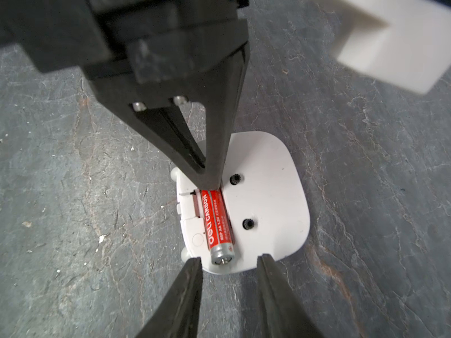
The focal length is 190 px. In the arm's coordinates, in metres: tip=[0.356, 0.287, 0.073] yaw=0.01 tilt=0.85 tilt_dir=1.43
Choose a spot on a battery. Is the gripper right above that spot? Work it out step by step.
Battery: at (217, 224)
Spot straight below the gripper: (223, 265)
Offset right in the picture ≈ -0.005 m
Offset up in the picture ≈ 0.023 m
Picture right, in the arm's axes = (cos(yaw), sin(yaw)) = (cos(0.01), sin(0.01)) = (1.000, 0.010)
Picture up, in the arm's axes = (-sin(yaw), cos(yaw)) = (-0.010, 1.000)
Move = offset right × picture right + offset up × picture up = -0.005 × (1.000, 0.010) + 0.023 × (-0.010, 1.000) = (-0.005, 0.023) m
Target = tip + move = (0.356, 0.287) + (-0.005, 0.023) = (0.351, 0.310) m
Length of the move = √((-0.005)² + 0.023²) = 0.024 m
Lined up (within 0.02 m)? 0.024 ≥ 0.02, so no
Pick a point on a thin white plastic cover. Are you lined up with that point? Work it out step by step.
Thin white plastic cover: at (268, 200)
Spot straight below the gripper: (223, 265)
Offset right in the picture ≈ 0.034 m
Offset up in the picture ≈ 0.042 m
Picture right, in the arm's axes = (cos(yaw), sin(yaw)) = (cos(0.01), sin(0.01)) = (1.000, 0.010)
Picture up, in the arm's axes = (-sin(yaw), cos(yaw)) = (-0.010, 1.000)
Move = offset right × picture right + offset up × picture up = 0.034 × (1.000, 0.010) + 0.042 × (-0.010, 1.000) = (0.034, 0.042) m
Target = tip + move = (0.356, 0.287) + (0.034, 0.042) = (0.390, 0.329) m
Length of the move = √(0.034² + 0.042²) = 0.054 m
Lined up (within 0.02 m)? 0.054 ≥ 0.02, so no
